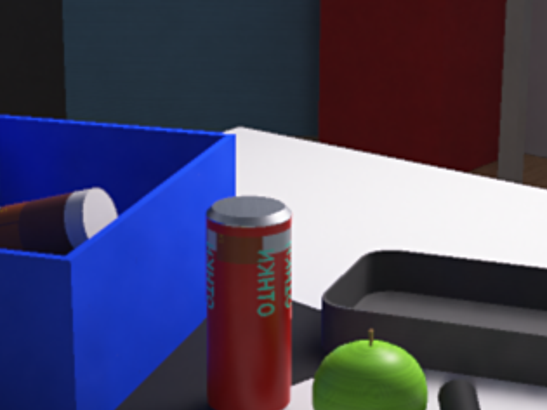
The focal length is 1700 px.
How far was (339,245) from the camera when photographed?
1.396 metres

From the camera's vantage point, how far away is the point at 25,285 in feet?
3.301

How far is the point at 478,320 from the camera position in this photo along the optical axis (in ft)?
4.026

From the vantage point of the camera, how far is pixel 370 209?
4.893 feet

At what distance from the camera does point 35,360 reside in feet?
3.343

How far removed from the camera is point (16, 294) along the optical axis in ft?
3.313

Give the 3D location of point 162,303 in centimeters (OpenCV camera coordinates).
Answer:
(-7.5, 6.6, 114.7)

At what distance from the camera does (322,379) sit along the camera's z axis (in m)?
1.011

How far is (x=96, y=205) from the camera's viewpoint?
1.153 m

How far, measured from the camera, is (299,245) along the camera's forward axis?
54.96 inches
